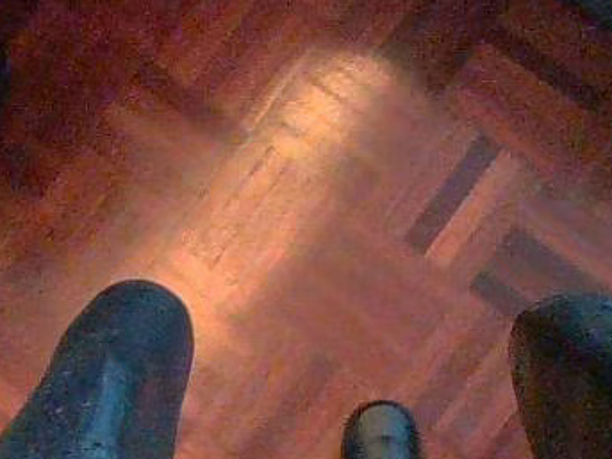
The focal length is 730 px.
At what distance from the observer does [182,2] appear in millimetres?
703

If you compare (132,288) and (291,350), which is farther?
(291,350)

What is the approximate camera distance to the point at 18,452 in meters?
0.06

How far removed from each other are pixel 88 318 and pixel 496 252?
60.2 cm

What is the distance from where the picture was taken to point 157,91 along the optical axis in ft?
2.27

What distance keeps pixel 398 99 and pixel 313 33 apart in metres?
0.10

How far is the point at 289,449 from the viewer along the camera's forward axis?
2.079ft

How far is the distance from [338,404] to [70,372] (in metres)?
0.59

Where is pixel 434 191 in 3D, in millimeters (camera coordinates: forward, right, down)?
(665, 118, -33)

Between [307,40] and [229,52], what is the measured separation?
7.5cm

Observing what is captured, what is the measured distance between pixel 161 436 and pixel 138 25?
2.219 feet

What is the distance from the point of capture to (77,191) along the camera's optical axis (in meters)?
0.68

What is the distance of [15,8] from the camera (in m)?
0.72

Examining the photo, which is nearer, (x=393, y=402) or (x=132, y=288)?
(x=132, y=288)

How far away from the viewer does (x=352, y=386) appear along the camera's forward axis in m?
0.64

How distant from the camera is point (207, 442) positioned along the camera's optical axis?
2.099ft

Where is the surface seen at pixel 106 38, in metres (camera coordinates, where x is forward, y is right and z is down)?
(0.704, -0.193, -0.182)

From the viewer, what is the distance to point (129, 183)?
68.1cm

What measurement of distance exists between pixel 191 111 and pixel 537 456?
623mm

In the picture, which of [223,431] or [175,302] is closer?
[175,302]

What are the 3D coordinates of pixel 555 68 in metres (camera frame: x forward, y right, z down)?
(0.673, 0.230, -0.146)
